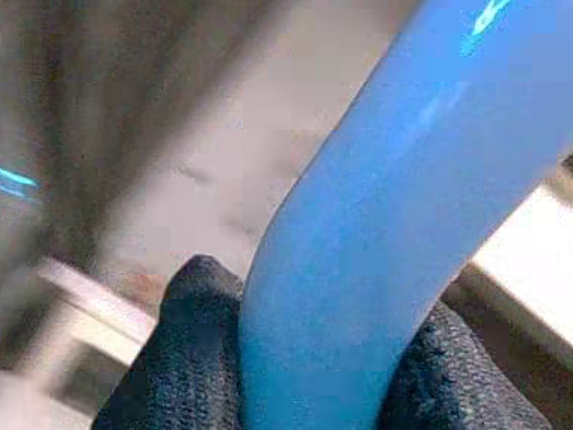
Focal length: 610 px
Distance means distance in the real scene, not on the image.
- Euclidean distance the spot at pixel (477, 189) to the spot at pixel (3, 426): 85 cm
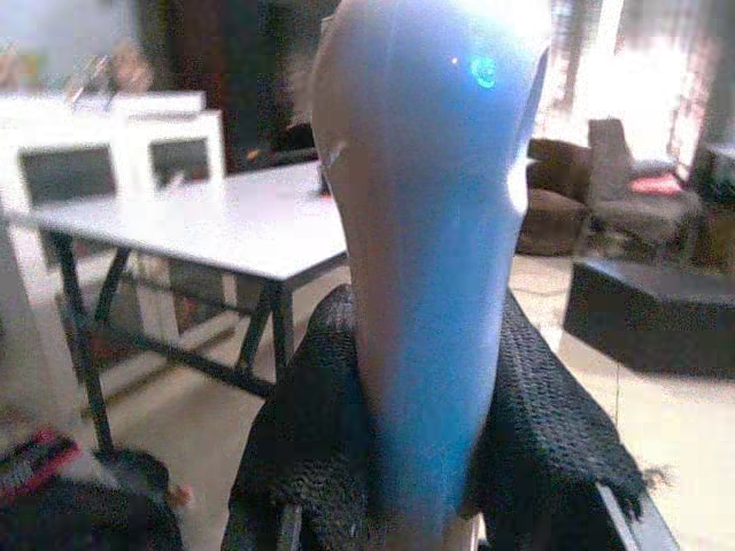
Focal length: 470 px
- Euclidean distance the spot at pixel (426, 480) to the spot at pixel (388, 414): 1 cm
